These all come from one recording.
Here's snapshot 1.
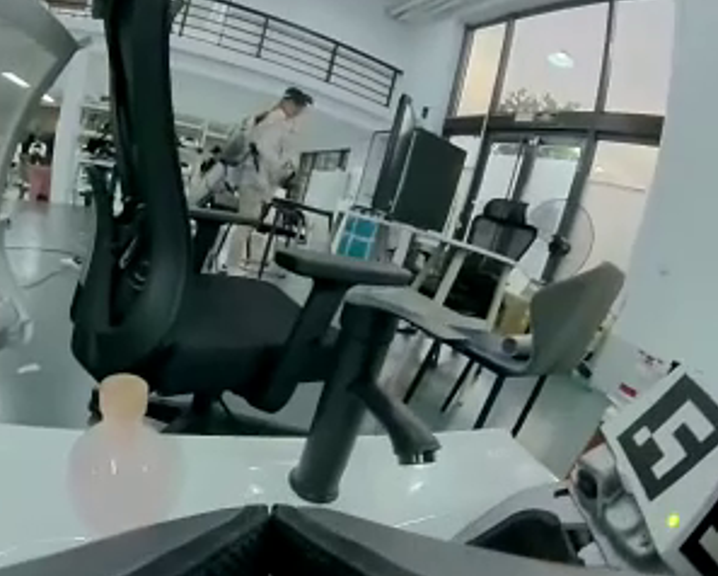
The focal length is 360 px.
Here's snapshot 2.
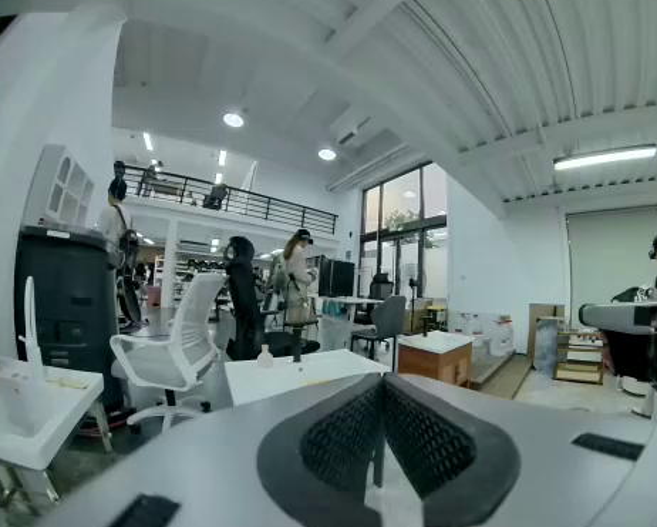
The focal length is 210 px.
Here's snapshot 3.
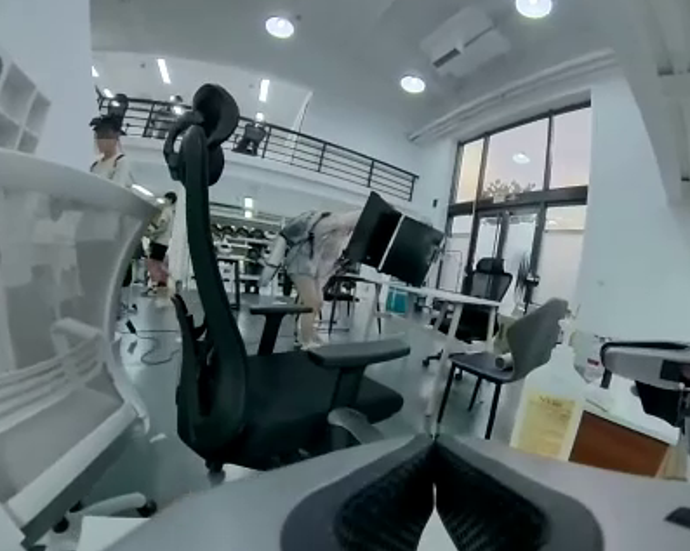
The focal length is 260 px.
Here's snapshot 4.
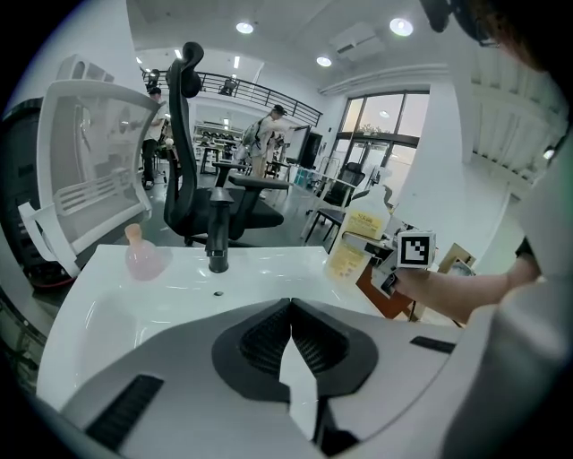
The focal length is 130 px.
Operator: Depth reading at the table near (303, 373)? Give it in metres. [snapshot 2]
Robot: 0.94m
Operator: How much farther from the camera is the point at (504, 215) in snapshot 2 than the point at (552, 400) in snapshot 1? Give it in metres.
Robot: 0.63m
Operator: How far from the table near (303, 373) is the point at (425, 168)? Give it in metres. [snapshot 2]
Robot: 5.85m
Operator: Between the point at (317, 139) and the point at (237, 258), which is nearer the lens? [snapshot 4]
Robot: the point at (237, 258)
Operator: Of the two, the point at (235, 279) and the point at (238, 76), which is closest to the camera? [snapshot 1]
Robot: the point at (235, 279)
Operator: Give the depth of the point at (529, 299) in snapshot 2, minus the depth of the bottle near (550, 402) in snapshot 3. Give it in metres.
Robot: 2.33m
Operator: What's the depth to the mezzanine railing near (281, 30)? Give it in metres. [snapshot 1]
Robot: 4.98m
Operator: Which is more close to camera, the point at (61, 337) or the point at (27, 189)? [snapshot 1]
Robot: the point at (61, 337)
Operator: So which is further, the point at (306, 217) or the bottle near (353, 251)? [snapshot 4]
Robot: the point at (306, 217)
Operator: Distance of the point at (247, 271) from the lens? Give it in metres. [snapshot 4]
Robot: 0.31m
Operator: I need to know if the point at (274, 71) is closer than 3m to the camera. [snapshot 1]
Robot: no
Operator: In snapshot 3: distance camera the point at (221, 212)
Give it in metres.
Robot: 5.53m
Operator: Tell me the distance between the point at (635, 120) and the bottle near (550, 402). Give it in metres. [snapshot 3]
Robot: 4.56m
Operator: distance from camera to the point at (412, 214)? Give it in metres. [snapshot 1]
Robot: 1.85m
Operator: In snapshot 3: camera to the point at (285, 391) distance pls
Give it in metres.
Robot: 0.69m
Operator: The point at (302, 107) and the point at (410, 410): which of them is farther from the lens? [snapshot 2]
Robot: the point at (302, 107)
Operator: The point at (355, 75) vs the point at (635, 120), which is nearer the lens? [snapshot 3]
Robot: the point at (635, 120)
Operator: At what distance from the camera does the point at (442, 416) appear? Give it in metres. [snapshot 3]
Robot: 1.27m
